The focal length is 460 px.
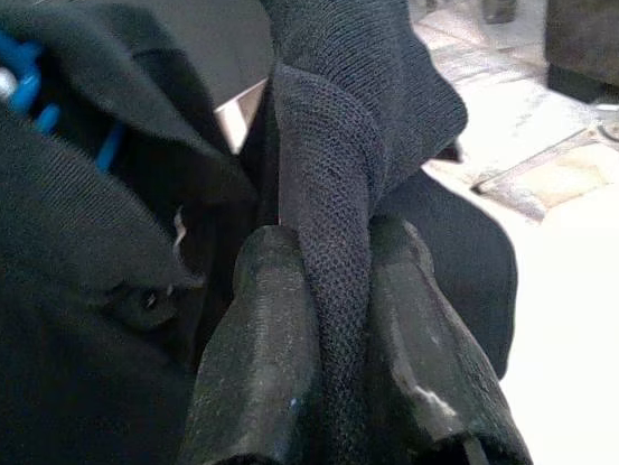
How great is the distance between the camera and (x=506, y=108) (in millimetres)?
1142

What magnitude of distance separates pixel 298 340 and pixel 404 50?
0.08 m

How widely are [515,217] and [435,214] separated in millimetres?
921

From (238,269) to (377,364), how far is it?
2.9 cm

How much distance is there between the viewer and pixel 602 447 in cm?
71.0

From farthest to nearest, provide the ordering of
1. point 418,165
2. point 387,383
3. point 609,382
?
point 609,382, point 418,165, point 387,383

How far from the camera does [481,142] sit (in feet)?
3.55

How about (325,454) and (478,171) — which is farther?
(478,171)

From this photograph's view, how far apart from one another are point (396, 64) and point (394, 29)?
1.0cm

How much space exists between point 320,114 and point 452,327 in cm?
4.3

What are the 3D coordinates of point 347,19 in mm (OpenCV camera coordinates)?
(8, -43, 90)

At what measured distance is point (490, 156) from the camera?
105.5 cm

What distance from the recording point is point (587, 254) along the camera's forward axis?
893mm

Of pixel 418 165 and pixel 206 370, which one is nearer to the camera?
pixel 206 370

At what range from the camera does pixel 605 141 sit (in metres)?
0.72

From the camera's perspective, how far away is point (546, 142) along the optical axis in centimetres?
105.9

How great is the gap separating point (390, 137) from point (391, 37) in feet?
0.07

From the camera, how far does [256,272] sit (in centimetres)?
7.0

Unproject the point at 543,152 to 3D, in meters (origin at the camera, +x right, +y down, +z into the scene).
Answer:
(0.437, -0.149, 0.849)

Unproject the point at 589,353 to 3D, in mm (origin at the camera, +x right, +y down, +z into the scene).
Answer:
(479, 207, 791)

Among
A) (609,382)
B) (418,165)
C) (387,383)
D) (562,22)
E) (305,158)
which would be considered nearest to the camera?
(387,383)

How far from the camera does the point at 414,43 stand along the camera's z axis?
0.11 metres

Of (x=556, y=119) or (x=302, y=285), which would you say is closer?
(x=302, y=285)
